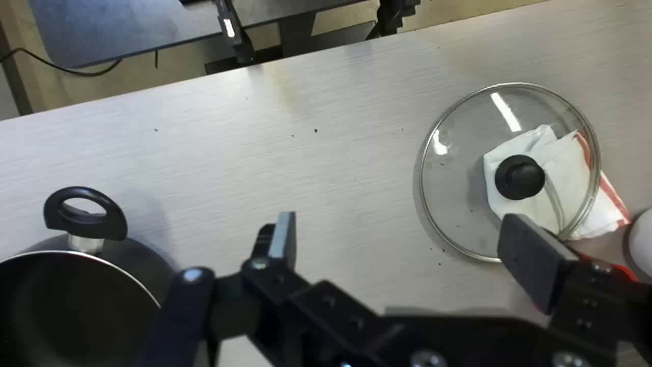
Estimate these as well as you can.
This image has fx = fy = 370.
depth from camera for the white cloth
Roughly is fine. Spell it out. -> fifty-three centimetres
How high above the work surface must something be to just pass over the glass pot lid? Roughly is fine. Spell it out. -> five centimetres
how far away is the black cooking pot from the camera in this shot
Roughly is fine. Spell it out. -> forty-nine centimetres
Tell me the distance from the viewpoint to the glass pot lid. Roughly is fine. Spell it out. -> fifty-three centimetres
